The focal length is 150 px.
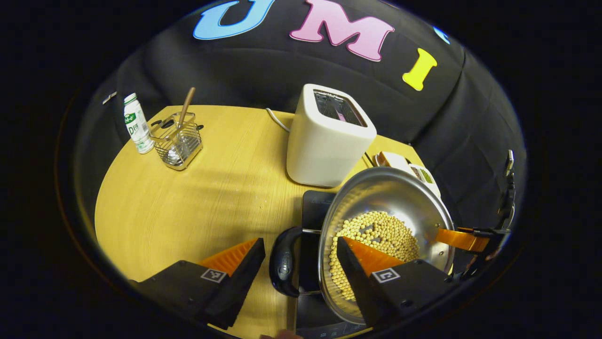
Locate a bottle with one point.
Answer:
[136, 123]

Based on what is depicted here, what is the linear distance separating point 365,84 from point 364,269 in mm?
677

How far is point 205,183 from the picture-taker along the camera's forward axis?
265 mm

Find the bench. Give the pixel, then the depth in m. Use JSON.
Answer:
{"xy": [188, 207], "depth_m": 0.221}

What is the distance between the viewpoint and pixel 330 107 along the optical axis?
0.814ft

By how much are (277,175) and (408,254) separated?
344 millimetres

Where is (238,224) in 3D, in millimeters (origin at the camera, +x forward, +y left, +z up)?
(234, 109, -103)

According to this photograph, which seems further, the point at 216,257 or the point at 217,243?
the point at 217,243

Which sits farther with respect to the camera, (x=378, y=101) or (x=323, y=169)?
(x=378, y=101)

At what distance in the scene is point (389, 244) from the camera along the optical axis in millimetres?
213

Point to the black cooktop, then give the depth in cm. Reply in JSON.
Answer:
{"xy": [317, 207], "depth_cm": 22.9}

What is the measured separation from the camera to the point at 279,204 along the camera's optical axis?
0.922 ft

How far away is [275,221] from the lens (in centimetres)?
25.6

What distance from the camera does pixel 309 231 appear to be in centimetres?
19.5

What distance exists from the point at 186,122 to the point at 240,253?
29.3 centimetres

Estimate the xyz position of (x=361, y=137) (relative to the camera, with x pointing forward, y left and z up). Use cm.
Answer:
(21.1, -9.3, 6.0)

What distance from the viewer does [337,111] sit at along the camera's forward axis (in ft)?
0.804

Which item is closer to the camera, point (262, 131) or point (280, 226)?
point (280, 226)

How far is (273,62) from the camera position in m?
0.392

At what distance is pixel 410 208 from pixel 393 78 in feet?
2.022
